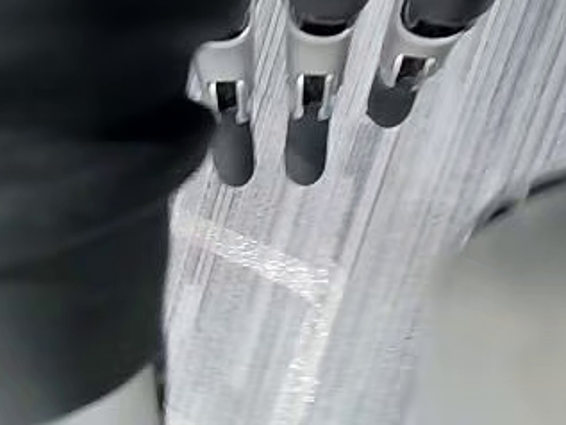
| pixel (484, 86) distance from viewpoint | 0.54 m |
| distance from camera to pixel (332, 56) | 0.15 m |
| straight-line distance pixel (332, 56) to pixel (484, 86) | 0.44 m |
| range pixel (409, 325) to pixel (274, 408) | 0.21 m |
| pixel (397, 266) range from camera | 0.59 m |
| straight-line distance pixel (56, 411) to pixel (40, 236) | 0.02 m |
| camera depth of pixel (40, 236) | 0.05 m |
